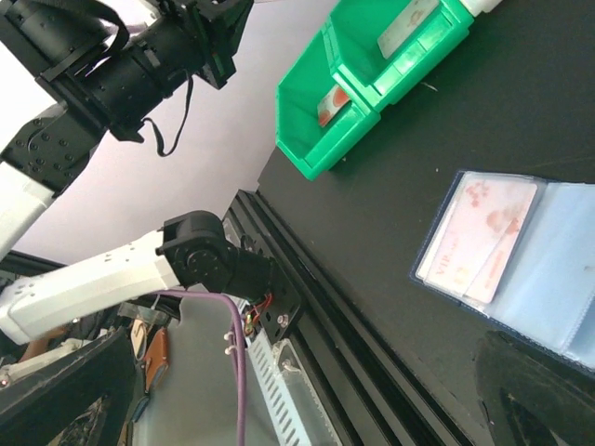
### After a horizontal flip of this frame, like a selfie preview, where would the white credit card seen at column 495, row 202 appear: right or left?
A) left B) right
A)

### Suppose a hand presses on the camera-view left side of the white credit card seen at column 495, row 202 and shoves it sideways; will the white credit card seen at column 495, row 202 go toward the gripper or away from the gripper?
A) toward the gripper B) away from the gripper
B)

